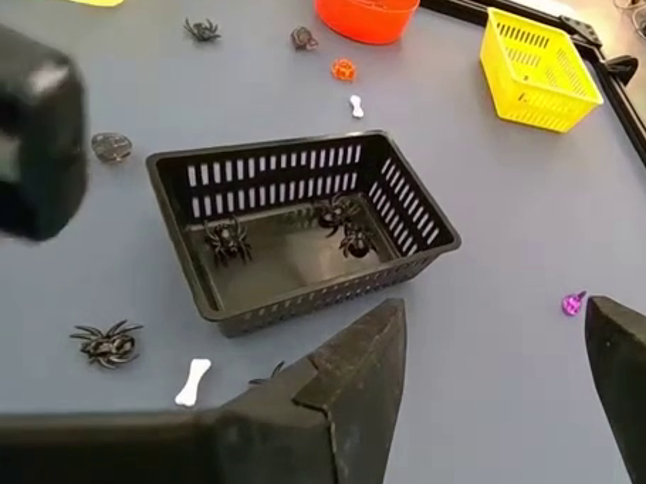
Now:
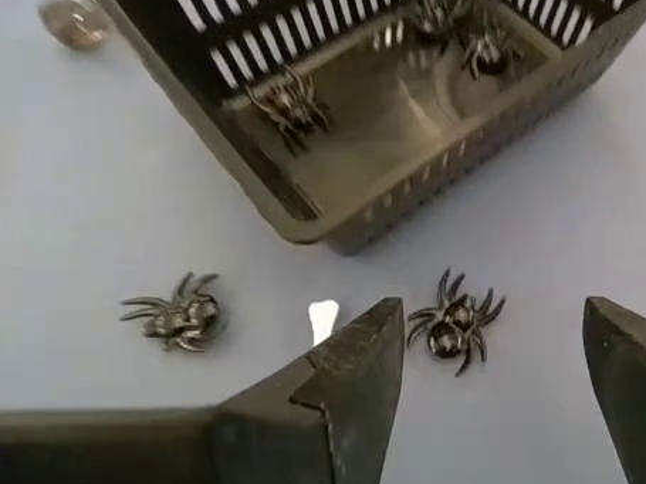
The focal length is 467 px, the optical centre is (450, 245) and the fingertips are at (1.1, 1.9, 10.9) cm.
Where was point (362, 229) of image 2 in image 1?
[242, 323]
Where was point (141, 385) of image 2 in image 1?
[64, 380]
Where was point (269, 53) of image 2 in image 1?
[226, 206]
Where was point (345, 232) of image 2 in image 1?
[231, 322]
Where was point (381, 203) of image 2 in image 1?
[258, 311]
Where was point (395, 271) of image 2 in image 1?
[253, 354]
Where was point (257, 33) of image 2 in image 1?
[224, 195]
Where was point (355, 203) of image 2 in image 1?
[250, 306]
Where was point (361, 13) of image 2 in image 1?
[291, 198]
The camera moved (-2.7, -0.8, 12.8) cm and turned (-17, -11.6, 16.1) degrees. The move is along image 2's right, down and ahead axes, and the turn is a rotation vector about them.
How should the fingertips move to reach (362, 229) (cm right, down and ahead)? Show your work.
Match in image 1: (242, 323)
Lens distortion: small
With the camera's turn undone = (242, 323) rotated by (17, 11.6, -16.1) degrees = (358, 222)
Disparity in y = 222 - 229 = -7 px, too small to triangulate
Depth by eye ≈ 13.7 cm
Right of the camera = (x - centre x) × depth / focal length = (362 - 450) × 13.7 / 467 = -2.6 cm
Down from the camera = (y - centre y) × depth / focal length = (229 - 245) × 13.7 / 467 = -0.5 cm
From the fingertips = (right, down, depth) - fingertips = (-2.6, -0.5, 13.7) - (1.1, 1.9, 10.9) = (-3.7, -2.4, 2.8) cm
Between the fingers? no
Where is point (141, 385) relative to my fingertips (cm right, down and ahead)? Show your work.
Match in image 1: (64, 380)
Lens distortion: small
With the camera's turn undone = (64, 380) rotated by (17, 11.6, -16.1) degrees = (242, 303)
Disparity in x = 242 - 141 = 101 px
Pixels from centre = 242 - 450 = -208 px
Depth = (focal length × move right - pixels from centre × move ahead) / disparity = (467 × (-2.7) - (-208) × 12.8) / 101 = (-1260.9 - (-2662.4)) / 101 = 1401.5 / 101 = 13.9 cm
Right of the camera = (x - centre x) × depth / focal length = (141 - 450) × 13.9 / 467 = -9.2 cm
Down from the camera = (y - centre y) × depth / focal length = (385 - 245) × 13.9 / 467 = 4.2 cm
From the fingertips = (right, down, depth) - fingertips = (-9.2, 4.2, 13.9) - (1.1, 1.9, 10.9) = (-10.3, 2.3, 3.0) cm
Between the fingers? no
